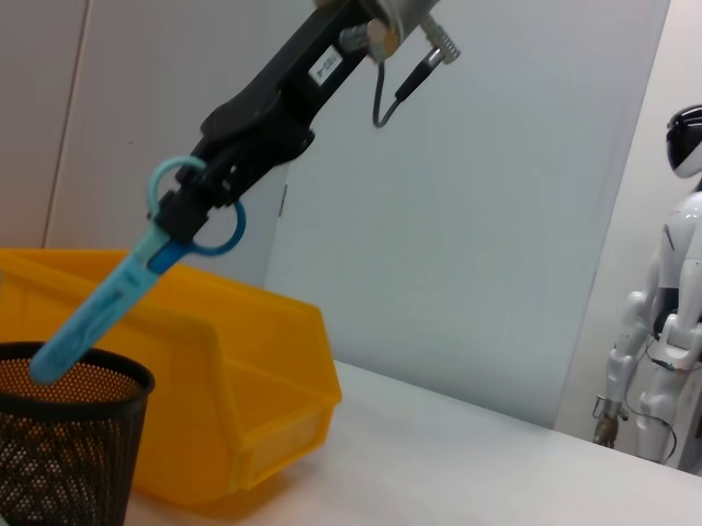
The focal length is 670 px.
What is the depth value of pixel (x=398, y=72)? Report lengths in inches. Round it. 33
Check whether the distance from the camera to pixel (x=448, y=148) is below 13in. no
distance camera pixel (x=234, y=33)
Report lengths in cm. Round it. 69
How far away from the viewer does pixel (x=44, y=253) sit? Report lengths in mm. 488
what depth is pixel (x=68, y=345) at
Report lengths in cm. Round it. 33
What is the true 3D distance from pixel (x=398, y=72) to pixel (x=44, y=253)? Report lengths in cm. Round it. 51
